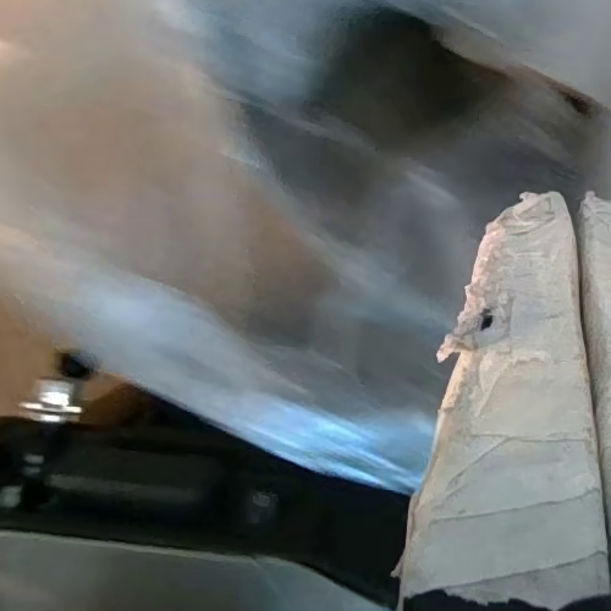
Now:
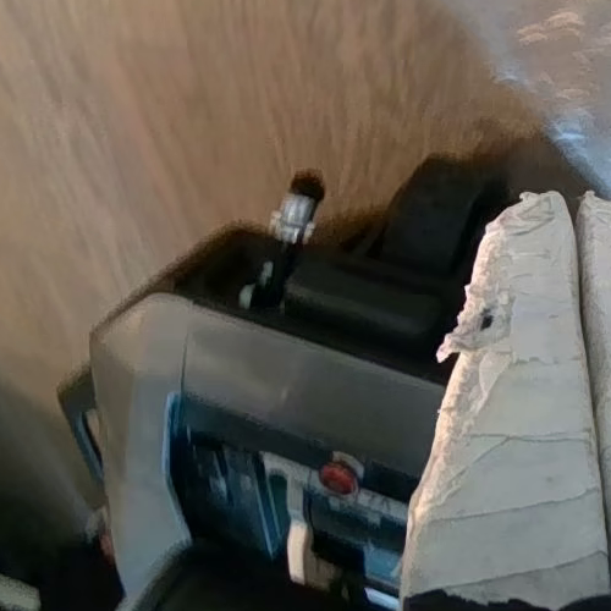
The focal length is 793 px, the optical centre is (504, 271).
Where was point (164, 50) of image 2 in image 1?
out of view
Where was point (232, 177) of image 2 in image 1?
[16, 358]
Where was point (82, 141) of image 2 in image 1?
out of view
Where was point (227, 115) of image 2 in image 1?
out of view
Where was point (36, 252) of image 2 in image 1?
out of view
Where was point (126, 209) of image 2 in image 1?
out of view
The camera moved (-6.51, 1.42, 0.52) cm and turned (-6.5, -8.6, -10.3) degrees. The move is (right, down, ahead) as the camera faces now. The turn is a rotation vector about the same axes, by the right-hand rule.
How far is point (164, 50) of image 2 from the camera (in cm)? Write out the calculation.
In image 1: out of view, so can't triangulate
Depth by eye: about 67.7 cm
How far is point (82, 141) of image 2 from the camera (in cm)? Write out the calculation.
In image 1: out of view, so can't triangulate
Depth by eye: about 78.1 cm
